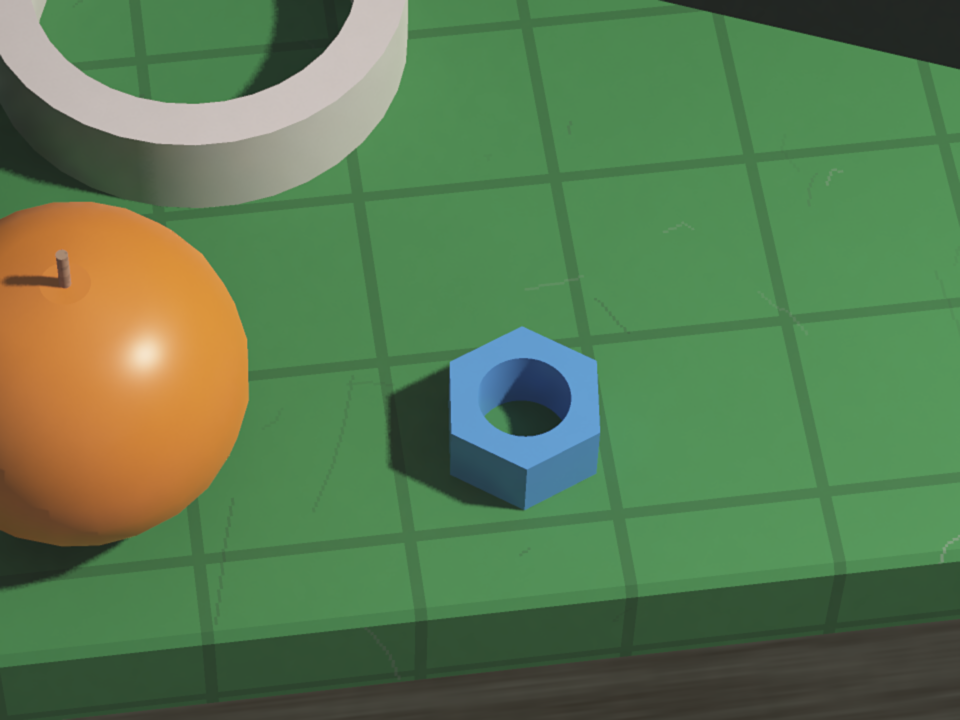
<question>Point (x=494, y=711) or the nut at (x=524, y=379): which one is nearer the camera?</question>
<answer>Pretty sure it's the nut at (x=524, y=379).</answer>
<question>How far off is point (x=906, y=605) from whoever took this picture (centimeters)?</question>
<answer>That's 83.5cm.</answer>
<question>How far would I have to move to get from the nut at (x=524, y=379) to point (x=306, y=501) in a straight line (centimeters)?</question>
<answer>Estimated: 5.5cm.</answer>
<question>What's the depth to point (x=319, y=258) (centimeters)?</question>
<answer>It's about 86.0cm away.</answer>
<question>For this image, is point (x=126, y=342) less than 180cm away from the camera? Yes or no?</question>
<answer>Yes</answer>
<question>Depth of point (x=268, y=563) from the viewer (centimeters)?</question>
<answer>The depth is 81.6cm.</answer>
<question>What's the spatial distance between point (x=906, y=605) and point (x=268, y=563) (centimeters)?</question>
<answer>About 14.2cm, straight-line.</answer>
